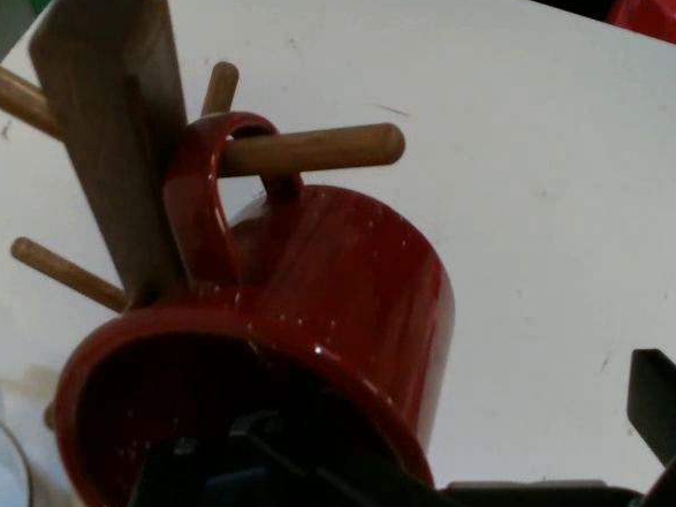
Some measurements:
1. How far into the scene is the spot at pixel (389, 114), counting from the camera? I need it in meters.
0.555 m
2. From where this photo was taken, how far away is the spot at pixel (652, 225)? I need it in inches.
20.4 in
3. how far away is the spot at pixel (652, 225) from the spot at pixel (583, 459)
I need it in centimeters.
19.2 cm
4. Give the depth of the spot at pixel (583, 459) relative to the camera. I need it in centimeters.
42.6 cm
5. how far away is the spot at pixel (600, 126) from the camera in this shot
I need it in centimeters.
56.4 cm
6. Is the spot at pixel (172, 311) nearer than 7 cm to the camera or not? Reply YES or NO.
NO
